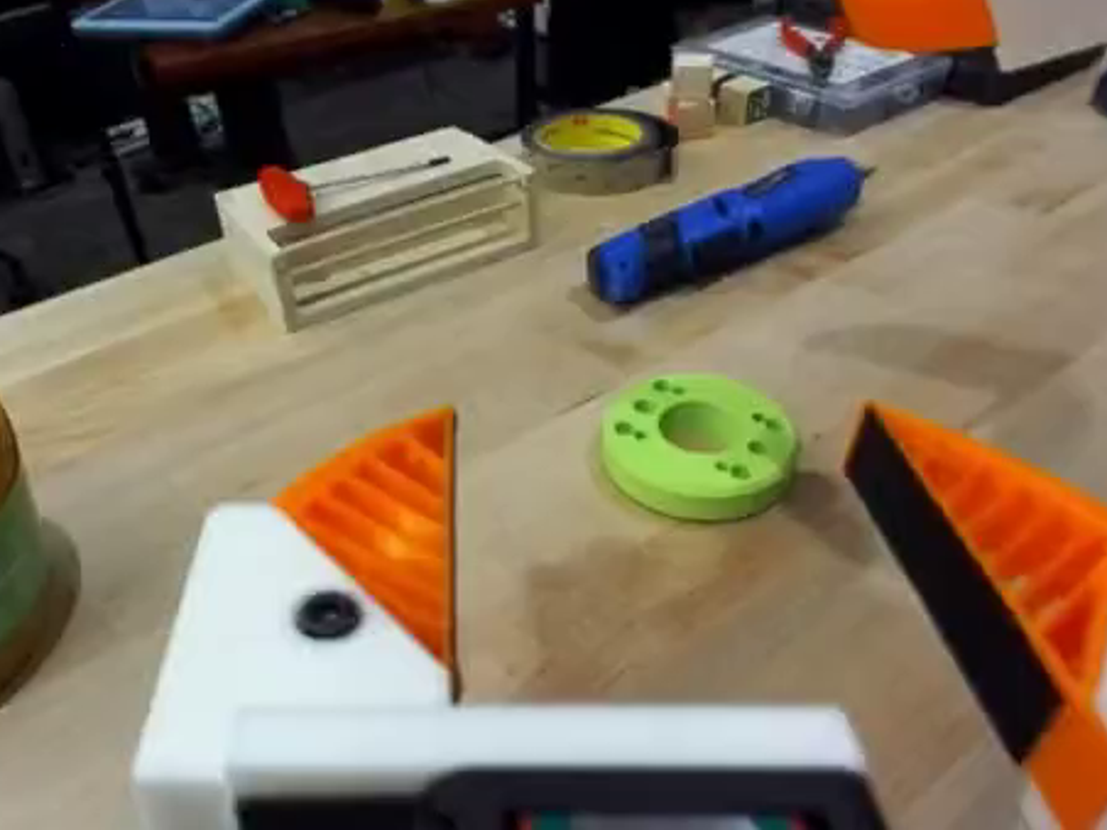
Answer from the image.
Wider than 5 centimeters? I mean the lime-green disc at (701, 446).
Yep.
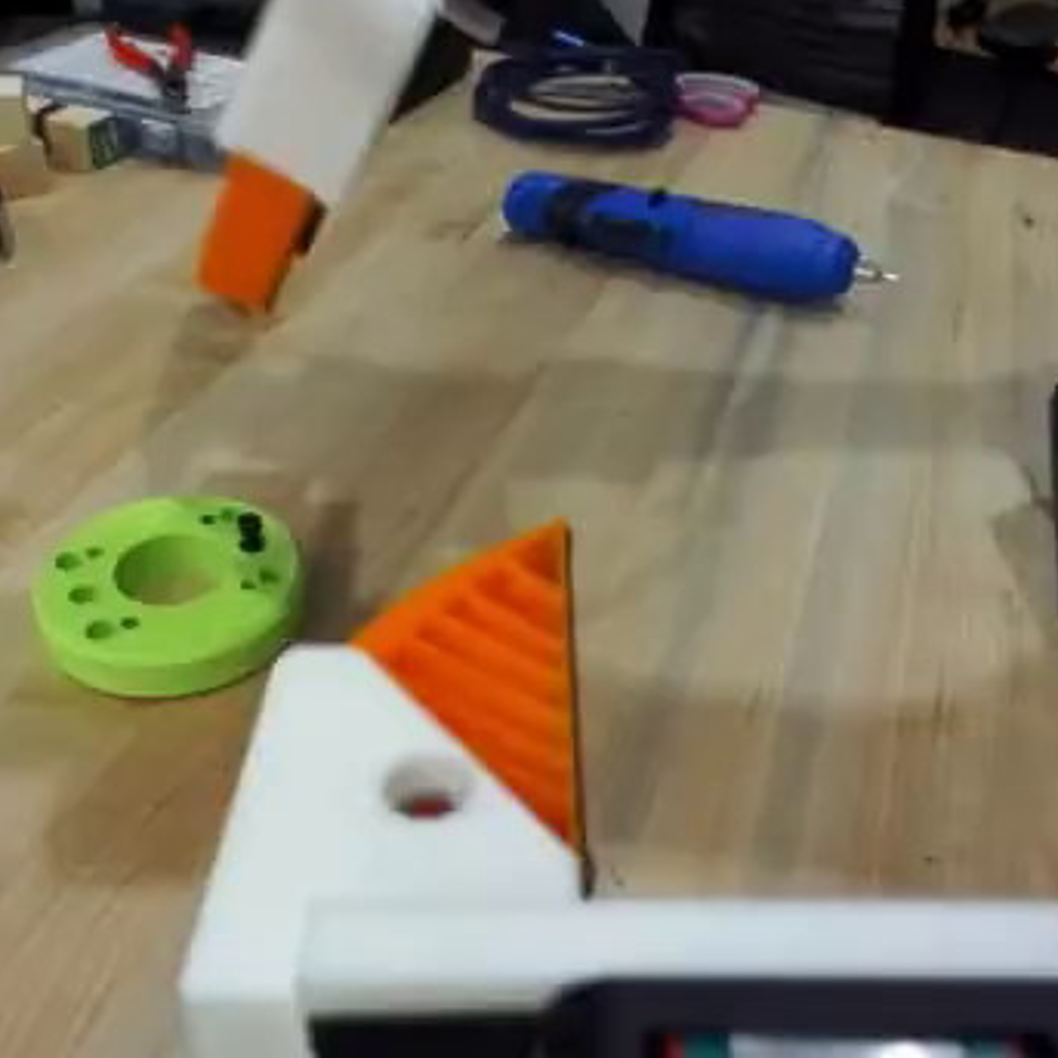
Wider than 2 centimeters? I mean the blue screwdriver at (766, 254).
Yep.
